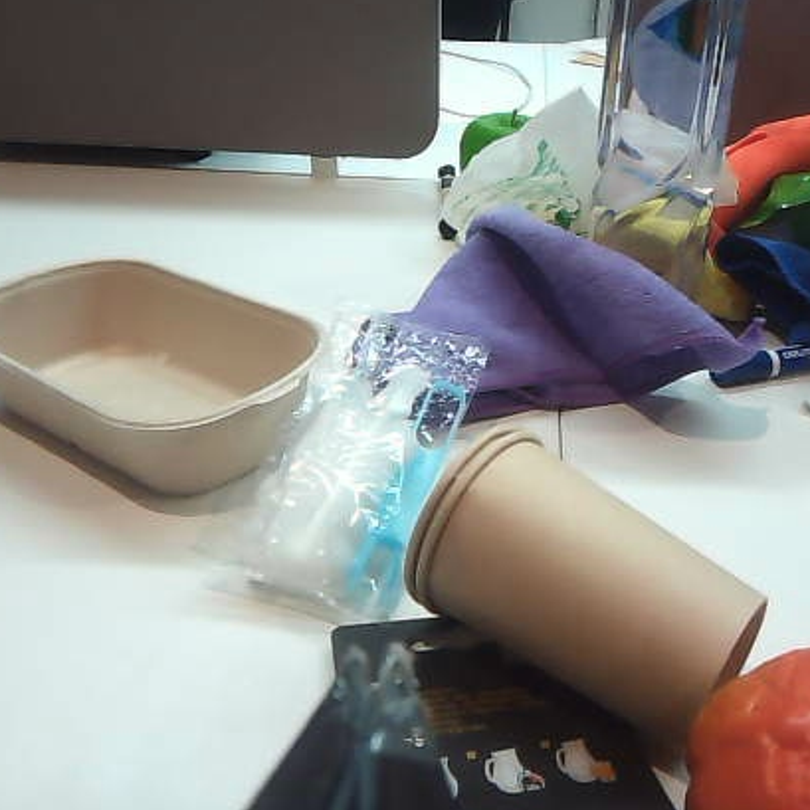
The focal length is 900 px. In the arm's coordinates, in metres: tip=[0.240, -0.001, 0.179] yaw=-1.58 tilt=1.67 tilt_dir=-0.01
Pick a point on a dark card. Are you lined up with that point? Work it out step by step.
Dark card: at (488, 755)
Spot straight below the gripper: below the picture
Gap right in the picture ≈ 0.020 m
Gap up in the picture ≈ 0.128 m
Picture right, in the arm's axes = (cos(yaw), sin(yaw)) = (cos(-1.58), sin(-1.58)) = (-0.009, -1.000)
Picture up, in the arm's axes = (-sin(yaw), cos(yaw)) = (1.000, -0.009)
Move = gap right * picture right + gap up * picture up = 0.020 * (-0.009, -1.000) + 0.128 * (1.000, -0.009) = (0.128, -0.021) m
Target = tip + move = (0.240, -0.001) + (0.128, -0.021) = (0.368, -0.022) m
Distance to move = sqrt(0.128^2 + (-0.021)^2) = 0.130 m
Lined up (within 0.02 m)? 0.130 >= 0.02, so no
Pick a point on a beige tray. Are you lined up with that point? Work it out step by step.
Beige tray: at (133, 369)
Spot straight below the gripper: below the picture
Gap right in the picture ≈ -0.167 m
Gap up in the picture ≈ 0.365 m
Picture right, in the arm's axes = (cos(yaw), sin(yaw)) = (cos(-1.58), sin(-1.58)) = (-0.009, -1.000)
Picture up, in the arm's axes = (-sin(yaw), cos(yaw)) = (1.000, -0.009)
Move = gap right * picture right + gap up * picture up = -0.167 * (-0.009, -1.000) + 0.365 * (1.000, -0.009) = (0.367, 0.164) m
Target = tip + move = (0.240, -0.001) + (0.367, 0.164) = (0.607, 0.163) m
Distance to move = sqrt(0.367^2 + 0.164^2) = 0.402 m
Lined up (within 0.02 m)? 0.402 >= 0.02, so no
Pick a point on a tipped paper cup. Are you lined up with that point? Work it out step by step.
Tipped paper cup: at (577, 577)
Spot straight below the gripper: below the picture
Gap right in the picture ≈ 0.046 m
Gap up in the picture ≈ 0.149 m
Picture right, in the arm's axes = (cos(yaw), sin(yaw)) = (cos(-1.58), sin(-1.58)) = (-0.009, -1.000)
Picture up, in the arm's axes = (-sin(yaw), cos(yaw)) = (1.000, -0.009)
Move = gap right * picture right + gap up * picture up = 0.046 * (-0.009, -1.000) + 0.149 * (1.000, -0.009) = (0.149, -0.047) m
Target = tip + move = (0.240, -0.001) + (0.149, -0.047) = (0.389, -0.048) m
Distance to move = sqrt(0.149^2 + (-0.047)^2) = 0.156 m
Lined up (within 0.02 m)? 0.156 >= 0.02, so no
